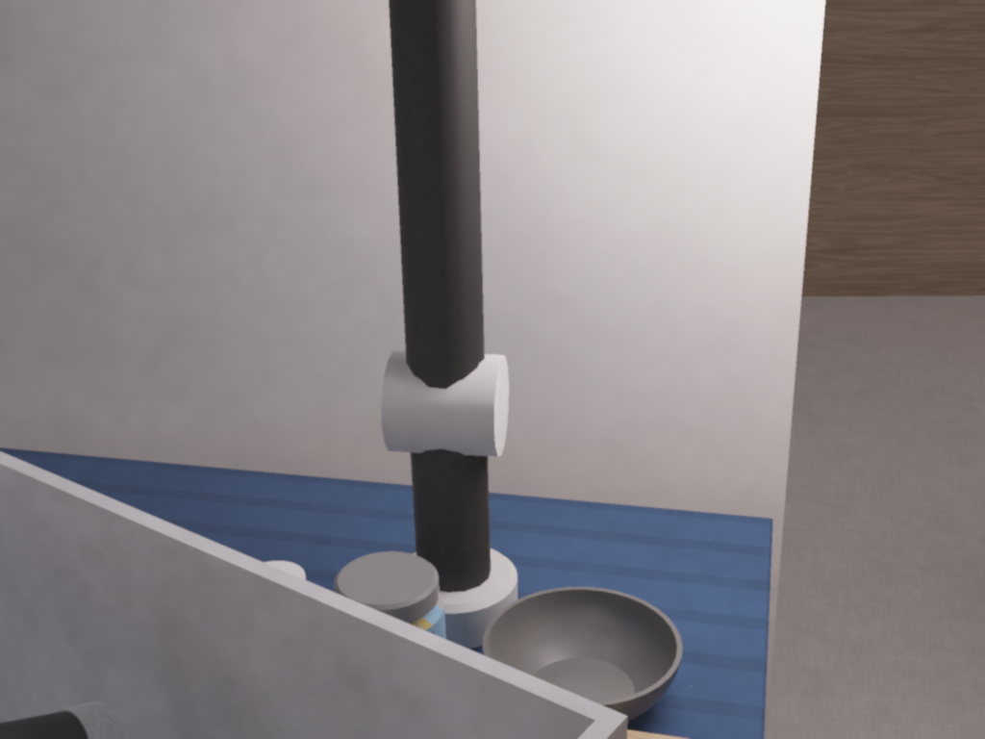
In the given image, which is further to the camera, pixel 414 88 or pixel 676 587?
pixel 676 587

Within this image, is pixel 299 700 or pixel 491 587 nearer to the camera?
pixel 299 700

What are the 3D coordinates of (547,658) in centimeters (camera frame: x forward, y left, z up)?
(75.0, -3.4, -17.8)

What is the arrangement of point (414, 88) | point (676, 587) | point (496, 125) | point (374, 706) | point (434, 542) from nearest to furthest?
1. point (374, 706)
2. point (414, 88)
3. point (434, 542)
4. point (676, 587)
5. point (496, 125)

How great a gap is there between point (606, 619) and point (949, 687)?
3.648ft

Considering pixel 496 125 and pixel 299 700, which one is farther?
pixel 496 125

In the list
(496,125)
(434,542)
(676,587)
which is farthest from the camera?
(496,125)

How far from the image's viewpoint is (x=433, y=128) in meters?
0.66

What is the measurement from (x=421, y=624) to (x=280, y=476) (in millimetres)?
361

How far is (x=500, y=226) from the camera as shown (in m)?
0.97

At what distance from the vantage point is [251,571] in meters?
0.45

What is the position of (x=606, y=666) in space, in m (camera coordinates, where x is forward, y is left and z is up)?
(0.745, -0.070, -0.181)

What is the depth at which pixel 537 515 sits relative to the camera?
92.4 cm

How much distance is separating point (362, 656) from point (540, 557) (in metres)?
0.45

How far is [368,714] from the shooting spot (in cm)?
43.8

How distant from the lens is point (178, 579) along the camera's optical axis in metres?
0.48

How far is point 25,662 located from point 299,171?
1.679ft

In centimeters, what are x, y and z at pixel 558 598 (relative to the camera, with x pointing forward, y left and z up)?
(76.2, -4.1, -14.3)

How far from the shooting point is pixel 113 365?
1112 mm

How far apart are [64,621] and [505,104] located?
538 mm

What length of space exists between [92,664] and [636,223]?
21.75 inches

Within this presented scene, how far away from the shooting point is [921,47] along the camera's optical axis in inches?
113.63

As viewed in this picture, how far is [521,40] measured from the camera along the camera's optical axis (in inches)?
36.01
